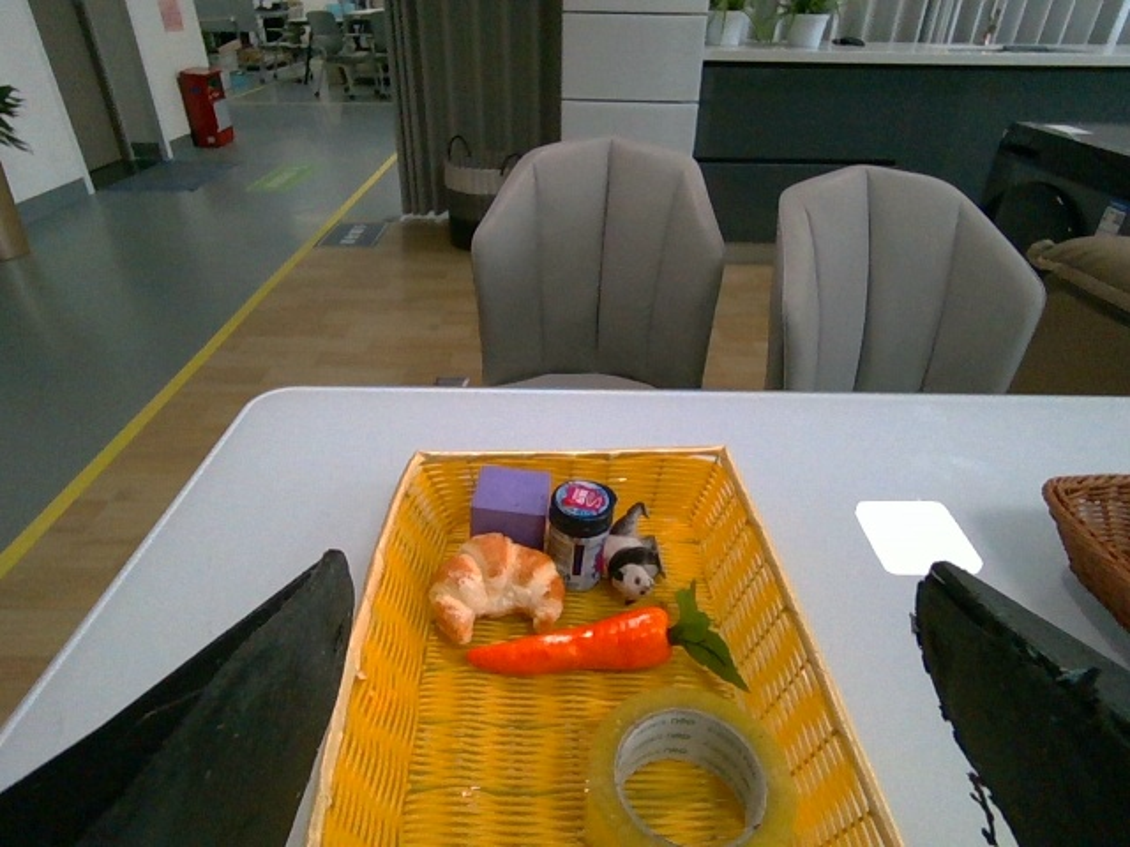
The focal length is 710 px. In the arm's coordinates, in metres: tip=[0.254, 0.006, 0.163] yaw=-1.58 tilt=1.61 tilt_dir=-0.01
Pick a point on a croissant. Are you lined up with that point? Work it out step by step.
Croissant: pixel (497, 577)
Spot straight below the gripper: below the picture
Gap right in the picture ~ -0.048 m
Gap up in the picture ~ 0.316 m
Picture right, in the arm's axes = (cos(yaw), sin(yaw)) = (cos(-1.58), sin(-1.58)) = (-0.009, -1.000)
Picture up, in the arm's axes = (-sin(yaw), cos(yaw)) = (1.000, -0.009)
Move = gap right * picture right + gap up * picture up = -0.048 * (-0.009, -1.000) + 0.316 * (1.000, -0.009) = (0.316, 0.045) m
Goal = tip + move = (0.254, 0.006) + (0.316, 0.045) = (0.570, 0.051) m
Length of the move = sqrt(0.316**2 + 0.045**2) = 0.319 m
Lined up (within 0.02 m)? 0.319 >= 0.02, so no
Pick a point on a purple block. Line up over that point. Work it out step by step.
Purple block: pixel (512, 498)
Spot straight below the gripper: below the picture
Gap right in the picture ~ -0.040 m
Gap up in the picture ~ 0.378 m
Picture right, in the arm's axes = (cos(yaw), sin(yaw)) = (cos(-1.58), sin(-1.58)) = (-0.009, -1.000)
Picture up, in the arm's axes = (-sin(yaw), cos(yaw)) = (1.000, -0.009)
Move = gap right * picture right + gap up * picture up = -0.040 * (-0.009, -1.000) + 0.378 * (1.000, -0.009) = (0.378, 0.037) m
Goal = tip + move = (0.254, 0.006) + (0.378, 0.037) = (0.632, 0.043) m
Length of the move = sqrt(0.378**2 + 0.037**2) = 0.380 m
Lined up already (within 0.02 m)? 0.380 >= 0.02, so no
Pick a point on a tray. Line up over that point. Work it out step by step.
Tray: pixel (445, 750)
Spot straight below the gripper: below the picture
Gap right in the picture ~ -0.071 m
Gap up in the picture ~ 0.206 m
Picture right, in the arm's axes = (cos(yaw), sin(yaw)) = (cos(-1.58), sin(-1.58)) = (-0.009, -1.000)
Picture up, in the arm's axes = (-sin(yaw), cos(yaw)) = (1.000, -0.009)
Move = gap right * picture right + gap up * picture up = -0.071 * (-0.009, -1.000) + 0.206 * (1.000, -0.009) = (0.207, 0.069) m
Goal = tip + move = (0.254, 0.006) + (0.207, 0.069) = (0.461, 0.075) m
Length of the move = sqrt(0.207**2 + 0.069**2) = 0.218 m
Lined up already (within 0.02 m)? 0.218 >= 0.02, so no
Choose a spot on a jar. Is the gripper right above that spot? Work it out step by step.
Jar: pixel (583, 503)
Spot straight below the gripper: below the picture
Gap right in the picture ~ 0.012 m
Gap up in the picture ~ 0.347 m
Picture right, in the arm's axes = (cos(yaw), sin(yaw)) = (cos(-1.58), sin(-1.58)) = (-0.009, -1.000)
Picture up, in the arm's axes = (-sin(yaw), cos(yaw)) = (1.000, -0.009)
Move = gap right * picture right + gap up * picture up = 0.012 * (-0.009, -1.000) + 0.347 * (1.000, -0.009) = (0.347, -0.015) m
Goal = tip + move = (0.254, 0.006) + (0.347, -0.015) = (0.601, -0.009) m
Length of the move = sqrt(0.347**2 + (-0.015)**2) = 0.347 m
Lined up (within 0.02 m)? 0.347 >= 0.02, so no
